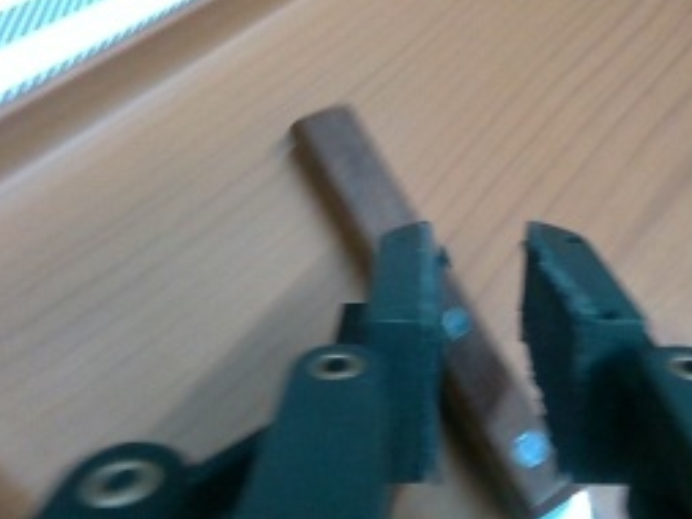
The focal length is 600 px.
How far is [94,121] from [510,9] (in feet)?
0.429

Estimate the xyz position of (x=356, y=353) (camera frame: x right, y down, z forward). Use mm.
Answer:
(2, 11, 72)

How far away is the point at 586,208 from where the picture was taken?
15.2cm

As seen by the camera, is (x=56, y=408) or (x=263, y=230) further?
(x=263, y=230)

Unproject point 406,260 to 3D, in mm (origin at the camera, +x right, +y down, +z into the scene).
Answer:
(9, 0, 88)

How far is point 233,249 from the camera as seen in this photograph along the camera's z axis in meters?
0.133

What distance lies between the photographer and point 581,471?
0.253ft

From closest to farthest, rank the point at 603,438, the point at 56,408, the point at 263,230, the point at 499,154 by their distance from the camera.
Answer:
the point at 603,438, the point at 56,408, the point at 263,230, the point at 499,154

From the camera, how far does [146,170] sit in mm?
139

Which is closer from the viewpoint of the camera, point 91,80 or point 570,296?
point 570,296

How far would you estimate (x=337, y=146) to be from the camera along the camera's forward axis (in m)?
0.141

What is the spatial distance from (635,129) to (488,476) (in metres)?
0.116

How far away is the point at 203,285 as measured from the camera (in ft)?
0.420

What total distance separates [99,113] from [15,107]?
1.7cm

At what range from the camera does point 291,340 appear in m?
0.125

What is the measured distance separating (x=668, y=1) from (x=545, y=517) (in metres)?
0.197

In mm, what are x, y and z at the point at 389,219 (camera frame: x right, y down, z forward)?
(10, -9, 134)

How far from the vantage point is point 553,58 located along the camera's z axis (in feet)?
0.592

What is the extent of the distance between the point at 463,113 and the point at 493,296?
5.7cm

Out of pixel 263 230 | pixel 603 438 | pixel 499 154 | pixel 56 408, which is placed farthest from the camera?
pixel 499 154

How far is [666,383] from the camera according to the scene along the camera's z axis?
0.063 m

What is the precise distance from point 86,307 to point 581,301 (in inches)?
3.68

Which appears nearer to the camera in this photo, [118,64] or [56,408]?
[56,408]
